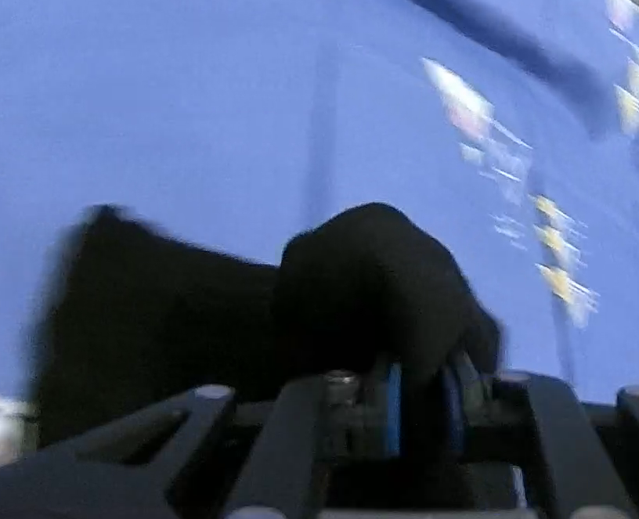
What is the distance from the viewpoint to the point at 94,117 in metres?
0.269

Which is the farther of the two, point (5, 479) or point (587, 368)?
point (587, 368)

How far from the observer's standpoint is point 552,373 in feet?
1.379

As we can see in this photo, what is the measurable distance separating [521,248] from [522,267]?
0.060 feet

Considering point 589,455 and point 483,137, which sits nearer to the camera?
point 589,455

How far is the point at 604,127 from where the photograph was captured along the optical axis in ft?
2.208

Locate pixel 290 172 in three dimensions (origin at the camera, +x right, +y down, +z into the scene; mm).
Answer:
(-18, -51, 342)

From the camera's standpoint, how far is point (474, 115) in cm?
49.8

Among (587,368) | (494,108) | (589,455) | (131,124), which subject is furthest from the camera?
(494,108)

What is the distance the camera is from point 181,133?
302 millimetres

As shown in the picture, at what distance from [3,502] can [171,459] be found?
26 mm

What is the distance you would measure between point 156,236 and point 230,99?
110mm

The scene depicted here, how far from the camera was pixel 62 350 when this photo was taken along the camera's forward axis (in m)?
0.221

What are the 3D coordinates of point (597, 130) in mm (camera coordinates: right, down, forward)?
(350, -163, 669)

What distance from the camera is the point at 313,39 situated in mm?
403

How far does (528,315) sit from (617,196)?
0.324 meters

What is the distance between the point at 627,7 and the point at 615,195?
277 mm

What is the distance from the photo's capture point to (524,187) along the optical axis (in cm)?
50.6

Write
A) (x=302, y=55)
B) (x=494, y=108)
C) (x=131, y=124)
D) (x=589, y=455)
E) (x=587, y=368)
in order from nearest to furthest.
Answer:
(x=589, y=455)
(x=131, y=124)
(x=302, y=55)
(x=587, y=368)
(x=494, y=108)

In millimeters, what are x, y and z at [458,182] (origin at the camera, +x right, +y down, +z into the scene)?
(107, -60, 443)

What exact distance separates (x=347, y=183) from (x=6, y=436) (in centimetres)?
25.1

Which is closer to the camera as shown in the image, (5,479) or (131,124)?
(5,479)

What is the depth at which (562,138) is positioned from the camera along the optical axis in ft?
1.986
